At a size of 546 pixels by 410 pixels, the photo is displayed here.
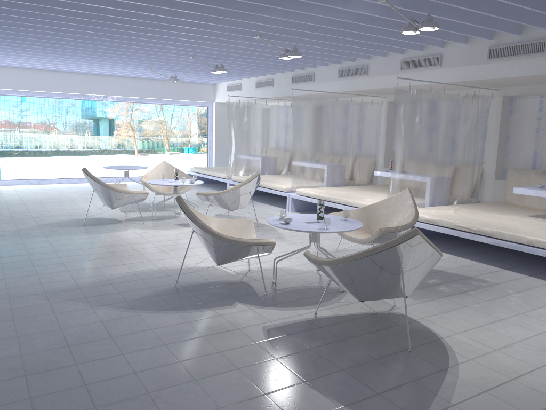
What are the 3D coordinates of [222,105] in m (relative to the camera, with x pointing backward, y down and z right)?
(-12.31, -2.58, -1.33)

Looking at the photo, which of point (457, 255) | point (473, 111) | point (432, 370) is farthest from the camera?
point (473, 111)

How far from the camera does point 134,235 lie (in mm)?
5742

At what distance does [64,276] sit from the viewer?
13.5 ft

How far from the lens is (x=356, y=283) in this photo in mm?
3002

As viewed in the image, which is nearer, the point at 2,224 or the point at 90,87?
the point at 2,224

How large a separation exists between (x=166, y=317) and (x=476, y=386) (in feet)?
6.50

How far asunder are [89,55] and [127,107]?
5.01 meters

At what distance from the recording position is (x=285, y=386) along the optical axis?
2436mm

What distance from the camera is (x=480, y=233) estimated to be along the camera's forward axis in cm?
483

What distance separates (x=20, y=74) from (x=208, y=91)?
4233mm

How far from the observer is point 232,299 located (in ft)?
12.0

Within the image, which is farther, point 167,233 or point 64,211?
point 64,211

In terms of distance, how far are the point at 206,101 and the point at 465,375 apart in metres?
10.5

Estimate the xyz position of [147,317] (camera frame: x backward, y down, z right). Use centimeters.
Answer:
(-326, 78, -87)

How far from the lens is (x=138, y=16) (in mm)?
5147

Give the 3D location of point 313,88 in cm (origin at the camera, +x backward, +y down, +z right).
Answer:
(-867, -214, 75)

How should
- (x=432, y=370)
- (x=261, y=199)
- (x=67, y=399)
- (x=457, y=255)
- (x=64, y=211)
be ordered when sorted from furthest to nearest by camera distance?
(x=261, y=199) → (x=64, y=211) → (x=457, y=255) → (x=432, y=370) → (x=67, y=399)

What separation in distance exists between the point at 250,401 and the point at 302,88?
7.42 meters

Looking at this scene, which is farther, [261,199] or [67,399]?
[261,199]

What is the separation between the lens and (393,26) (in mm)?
5274

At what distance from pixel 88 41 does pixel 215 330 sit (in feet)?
16.7

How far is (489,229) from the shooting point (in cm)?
474
